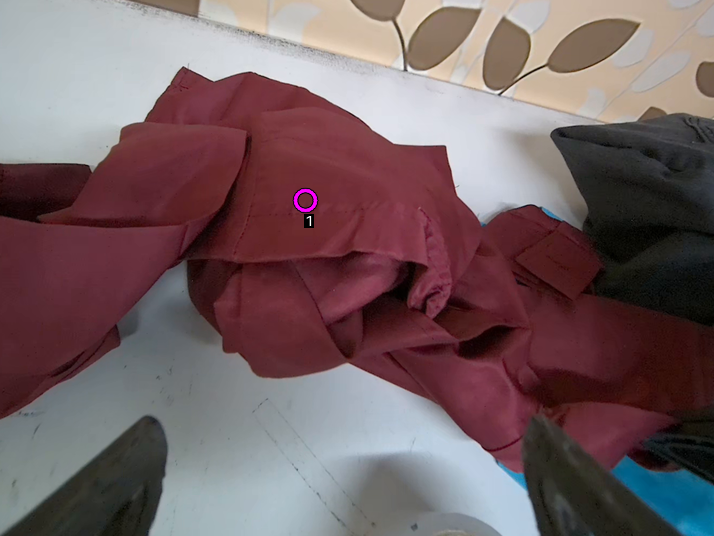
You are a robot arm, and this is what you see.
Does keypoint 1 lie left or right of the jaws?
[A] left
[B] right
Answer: [A] left
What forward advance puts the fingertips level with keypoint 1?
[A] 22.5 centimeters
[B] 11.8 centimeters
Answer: [B] 11.8 centimeters
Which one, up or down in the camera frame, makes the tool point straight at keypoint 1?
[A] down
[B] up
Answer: [B] up
